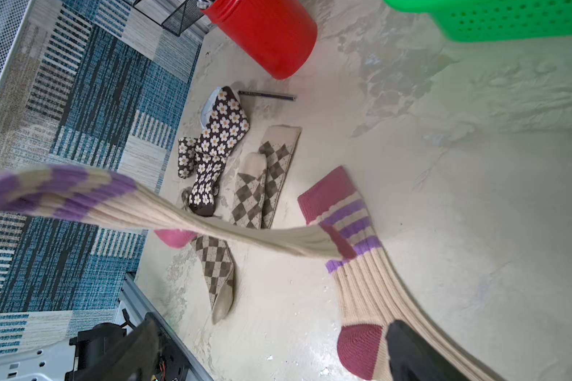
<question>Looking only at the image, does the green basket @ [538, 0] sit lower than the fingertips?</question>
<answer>No.</answer>
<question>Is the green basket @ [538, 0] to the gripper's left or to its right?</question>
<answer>Right, no doubt.</answer>
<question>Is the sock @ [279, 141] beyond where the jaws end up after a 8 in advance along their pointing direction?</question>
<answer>Yes</answer>
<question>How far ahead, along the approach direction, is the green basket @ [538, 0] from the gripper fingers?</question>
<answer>About 145 mm along the axis.</answer>
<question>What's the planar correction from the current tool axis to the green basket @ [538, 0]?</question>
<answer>Move 181 mm right and 127 mm up.</answer>
